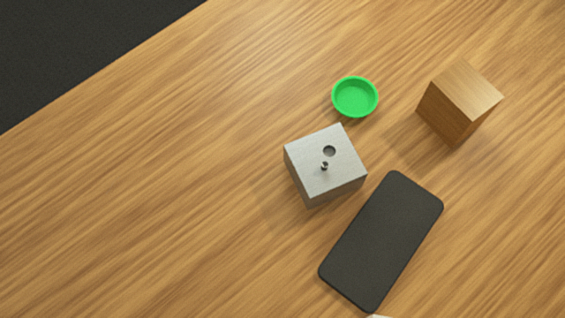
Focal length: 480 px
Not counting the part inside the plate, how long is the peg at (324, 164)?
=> 1.1 centimetres
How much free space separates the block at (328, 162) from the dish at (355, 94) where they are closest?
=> 2.8 centimetres
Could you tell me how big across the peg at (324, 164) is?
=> 0.8 centimetres
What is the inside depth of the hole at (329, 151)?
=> 0.9 centimetres
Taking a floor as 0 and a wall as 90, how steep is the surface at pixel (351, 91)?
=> 1 degree
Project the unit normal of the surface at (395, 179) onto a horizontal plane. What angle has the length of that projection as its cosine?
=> 90 degrees
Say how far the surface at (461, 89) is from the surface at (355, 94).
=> 13.4 centimetres
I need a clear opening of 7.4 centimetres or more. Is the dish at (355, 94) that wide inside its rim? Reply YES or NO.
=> NO
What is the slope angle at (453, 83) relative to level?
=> 0 degrees
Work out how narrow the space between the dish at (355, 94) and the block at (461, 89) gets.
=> 4.9 centimetres
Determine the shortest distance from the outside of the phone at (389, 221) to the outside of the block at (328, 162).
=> 1.5 centimetres
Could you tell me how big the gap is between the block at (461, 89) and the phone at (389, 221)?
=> 6.8 centimetres
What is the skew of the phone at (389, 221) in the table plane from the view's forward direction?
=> 38 degrees
